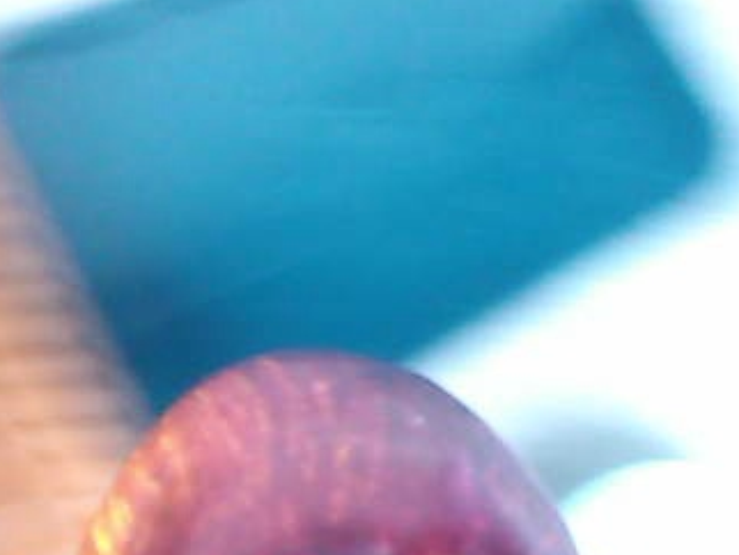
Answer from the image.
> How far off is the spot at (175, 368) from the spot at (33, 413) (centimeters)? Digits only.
6.8
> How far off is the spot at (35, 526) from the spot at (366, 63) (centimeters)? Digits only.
19.7
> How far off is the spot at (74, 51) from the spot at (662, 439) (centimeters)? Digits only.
23.9
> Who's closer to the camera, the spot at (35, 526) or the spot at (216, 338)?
spot at (35, 526)
